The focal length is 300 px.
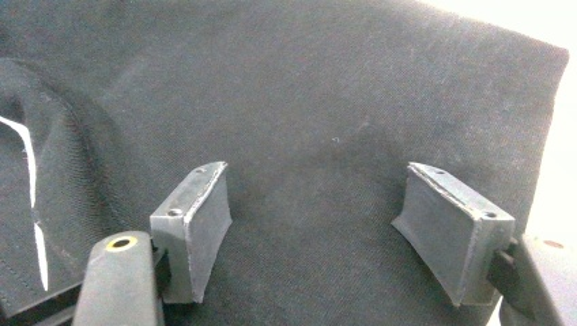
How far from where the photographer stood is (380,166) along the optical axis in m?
0.14

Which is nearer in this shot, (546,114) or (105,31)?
(546,114)

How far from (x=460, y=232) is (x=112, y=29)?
22.5 centimetres

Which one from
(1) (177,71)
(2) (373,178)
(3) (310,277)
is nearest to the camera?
(3) (310,277)

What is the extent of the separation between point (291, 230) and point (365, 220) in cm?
3.1

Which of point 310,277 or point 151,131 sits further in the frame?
point 151,131

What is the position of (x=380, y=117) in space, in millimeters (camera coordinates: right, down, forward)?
(48, -23, 152)

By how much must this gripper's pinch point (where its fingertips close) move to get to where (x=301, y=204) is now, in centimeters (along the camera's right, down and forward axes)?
(-0.3, 1.2, 1.9)

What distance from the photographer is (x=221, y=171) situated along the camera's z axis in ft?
0.33

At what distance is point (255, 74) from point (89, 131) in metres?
0.10

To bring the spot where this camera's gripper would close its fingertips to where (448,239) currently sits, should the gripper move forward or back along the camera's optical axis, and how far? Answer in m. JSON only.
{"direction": "back", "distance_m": 0.033}

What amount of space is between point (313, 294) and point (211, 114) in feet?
0.35

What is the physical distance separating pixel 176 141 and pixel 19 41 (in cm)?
13.6

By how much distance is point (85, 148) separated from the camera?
0.15 metres

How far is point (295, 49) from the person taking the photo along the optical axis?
181mm

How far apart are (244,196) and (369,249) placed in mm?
59

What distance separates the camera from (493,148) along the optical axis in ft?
0.44

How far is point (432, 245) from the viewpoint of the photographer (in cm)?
8.7

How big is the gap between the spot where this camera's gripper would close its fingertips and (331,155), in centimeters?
3.4

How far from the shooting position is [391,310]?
0.10 metres

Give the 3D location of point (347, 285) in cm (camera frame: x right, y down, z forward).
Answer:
(2.2, 4.5, 10.8)

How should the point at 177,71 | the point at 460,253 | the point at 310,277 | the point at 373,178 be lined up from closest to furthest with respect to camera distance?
1. the point at 460,253
2. the point at 310,277
3. the point at 373,178
4. the point at 177,71

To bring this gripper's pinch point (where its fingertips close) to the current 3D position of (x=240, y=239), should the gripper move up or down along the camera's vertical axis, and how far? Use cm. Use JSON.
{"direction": "down", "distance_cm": 2.6}

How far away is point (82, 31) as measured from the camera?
0.19 metres

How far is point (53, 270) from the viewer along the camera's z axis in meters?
0.11

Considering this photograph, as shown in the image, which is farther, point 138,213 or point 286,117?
point 286,117

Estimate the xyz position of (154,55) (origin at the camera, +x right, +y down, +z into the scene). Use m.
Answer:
(-0.084, -0.068, 0.185)
